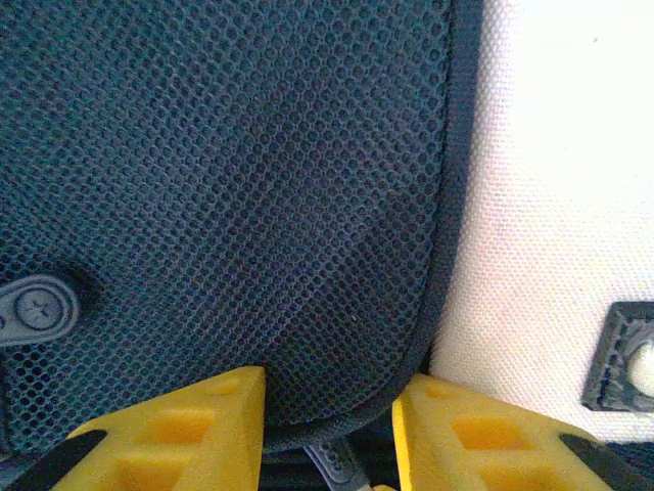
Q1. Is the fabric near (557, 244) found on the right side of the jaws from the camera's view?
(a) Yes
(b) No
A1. a

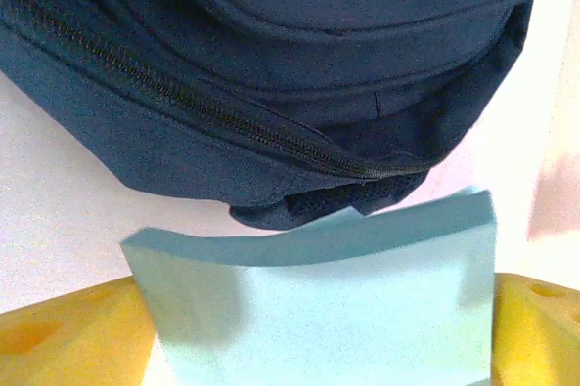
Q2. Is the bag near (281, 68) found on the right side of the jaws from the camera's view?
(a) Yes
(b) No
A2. b

